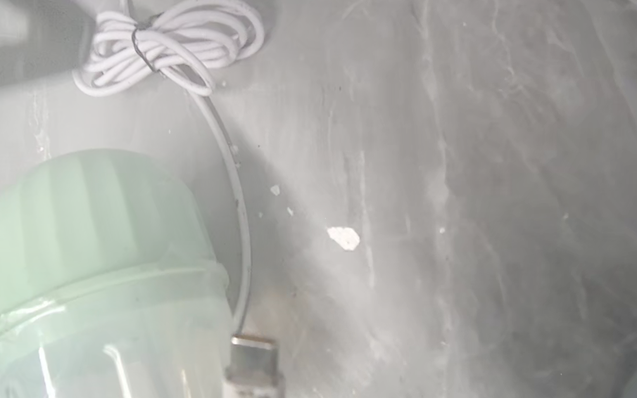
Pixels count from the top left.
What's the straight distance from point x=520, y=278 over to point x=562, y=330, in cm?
2.1
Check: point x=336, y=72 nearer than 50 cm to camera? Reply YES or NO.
YES
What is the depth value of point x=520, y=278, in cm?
18.9
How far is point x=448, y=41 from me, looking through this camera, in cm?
20.3
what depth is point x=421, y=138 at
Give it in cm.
20.1
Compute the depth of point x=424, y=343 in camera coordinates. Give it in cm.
19.2
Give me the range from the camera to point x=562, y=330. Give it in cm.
18.5
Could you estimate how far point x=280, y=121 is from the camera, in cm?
21.3
